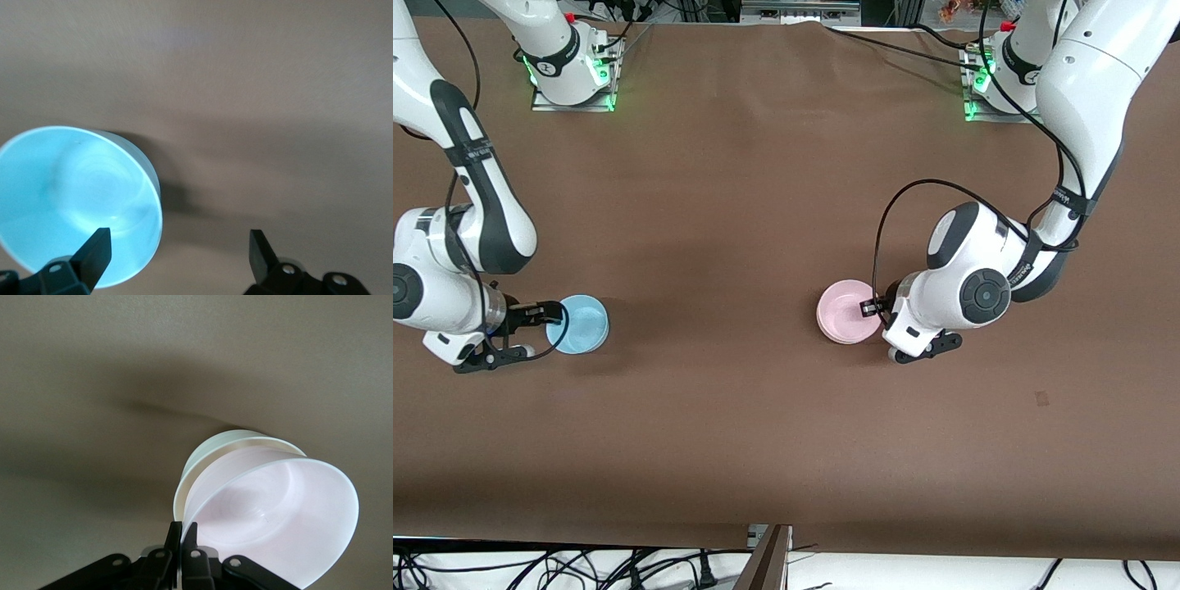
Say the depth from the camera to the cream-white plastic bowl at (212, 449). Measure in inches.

Roughly 7.1 inches.

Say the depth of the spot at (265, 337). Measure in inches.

Roughly 7.4 inches.

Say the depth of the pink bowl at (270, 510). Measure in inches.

Roughly 7.5 inches.

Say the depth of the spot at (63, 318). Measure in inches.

Roughly 6.4 inches.

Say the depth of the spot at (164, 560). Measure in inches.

Roughly 4.4 inches.

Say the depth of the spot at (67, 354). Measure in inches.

Roughly 6.8 inches.

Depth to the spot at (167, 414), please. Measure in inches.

Maybe 8.0 inches.

